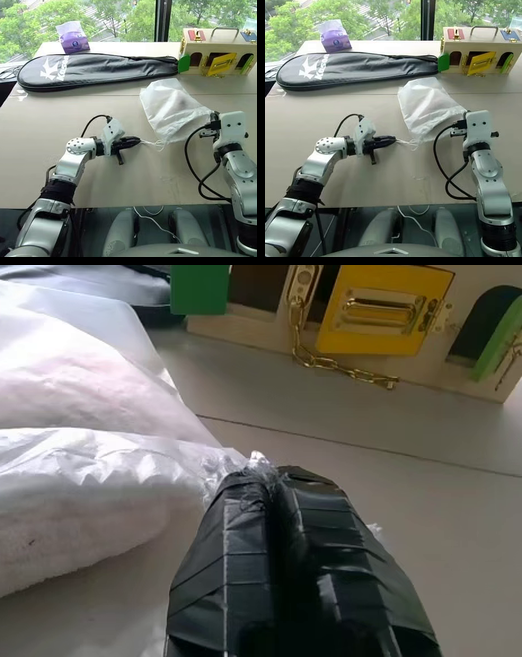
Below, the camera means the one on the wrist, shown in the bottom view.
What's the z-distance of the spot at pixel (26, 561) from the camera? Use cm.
10 cm
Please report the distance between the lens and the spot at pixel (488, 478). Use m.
0.26 m
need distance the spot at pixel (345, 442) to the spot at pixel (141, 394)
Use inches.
5 in
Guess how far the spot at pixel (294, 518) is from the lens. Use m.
0.07 m
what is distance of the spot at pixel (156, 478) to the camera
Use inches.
4 in
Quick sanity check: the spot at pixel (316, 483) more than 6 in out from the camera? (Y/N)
N
